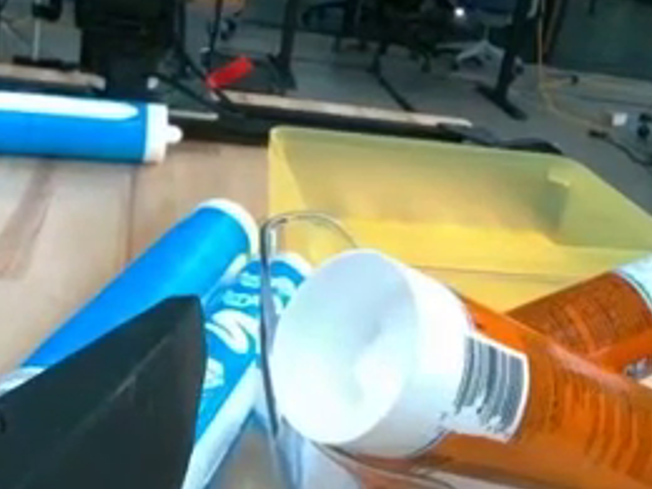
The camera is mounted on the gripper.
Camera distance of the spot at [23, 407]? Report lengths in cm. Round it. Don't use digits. Eight centimetres
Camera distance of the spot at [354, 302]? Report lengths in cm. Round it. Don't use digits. Twenty-one centimetres
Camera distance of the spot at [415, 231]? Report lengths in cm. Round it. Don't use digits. Sixty-two centimetres
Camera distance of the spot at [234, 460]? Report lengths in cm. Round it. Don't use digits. Thirty-six centimetres
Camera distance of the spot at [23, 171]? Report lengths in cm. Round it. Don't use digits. Sixty-one centimetres
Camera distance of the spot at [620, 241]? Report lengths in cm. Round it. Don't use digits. Fifty-six centimetres
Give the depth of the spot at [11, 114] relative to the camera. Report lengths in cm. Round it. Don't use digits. Sixty-two centimetres
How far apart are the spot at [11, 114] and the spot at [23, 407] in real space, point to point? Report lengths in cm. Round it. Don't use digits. Fifty-nine centimetres
